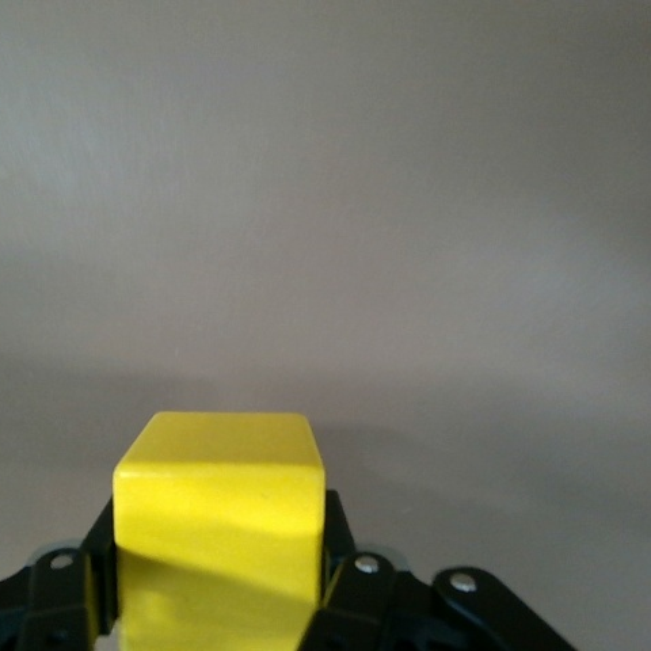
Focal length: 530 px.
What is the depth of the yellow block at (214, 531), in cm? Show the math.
Actual span ≈ 5.0 cm
Edges: (115, 531), (322, 531)
Span in pixels = 322 - 115 = 207 px
Distance = focal length × actual span / span in pixels = 530 × 5.0 / 207 = 12.8 cm
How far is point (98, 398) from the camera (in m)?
0.241
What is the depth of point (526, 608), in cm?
9.9
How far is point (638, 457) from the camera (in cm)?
23.3
